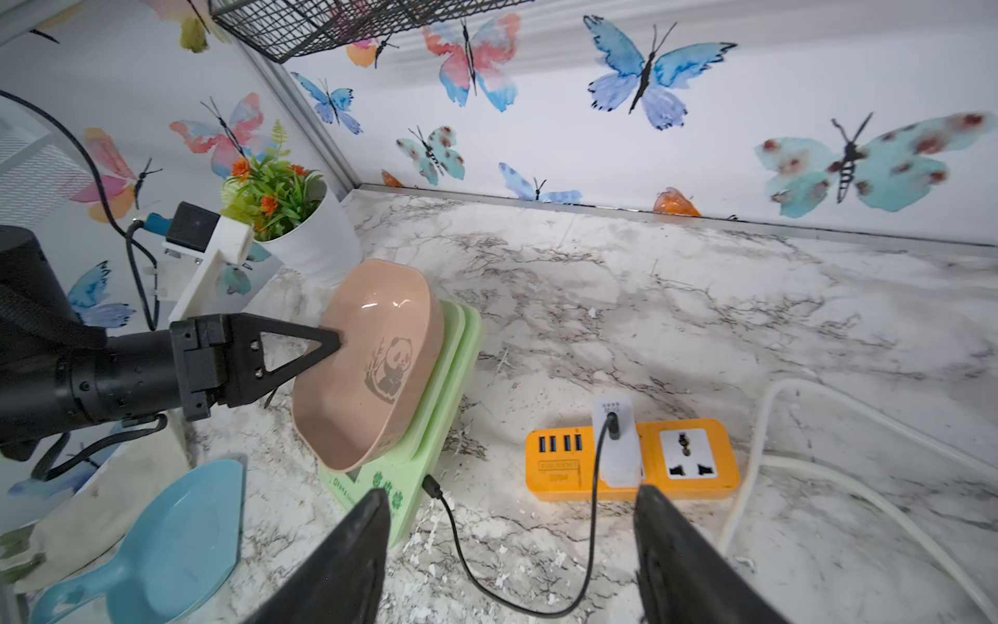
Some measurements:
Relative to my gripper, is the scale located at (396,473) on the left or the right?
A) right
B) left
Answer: B)
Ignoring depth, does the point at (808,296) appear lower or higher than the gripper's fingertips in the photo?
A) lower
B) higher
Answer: B)
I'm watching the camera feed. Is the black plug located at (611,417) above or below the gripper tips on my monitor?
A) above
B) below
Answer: A)
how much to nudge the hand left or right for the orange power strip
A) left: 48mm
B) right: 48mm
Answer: B)
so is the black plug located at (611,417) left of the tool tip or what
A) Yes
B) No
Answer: B)
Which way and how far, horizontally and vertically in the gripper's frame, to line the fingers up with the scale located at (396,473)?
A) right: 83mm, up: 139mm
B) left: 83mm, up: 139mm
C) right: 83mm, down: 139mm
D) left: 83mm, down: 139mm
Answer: D)
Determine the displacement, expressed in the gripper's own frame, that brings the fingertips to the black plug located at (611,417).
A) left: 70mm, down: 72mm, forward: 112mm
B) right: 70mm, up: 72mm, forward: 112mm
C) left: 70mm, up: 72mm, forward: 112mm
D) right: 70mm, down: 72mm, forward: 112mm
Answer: D)
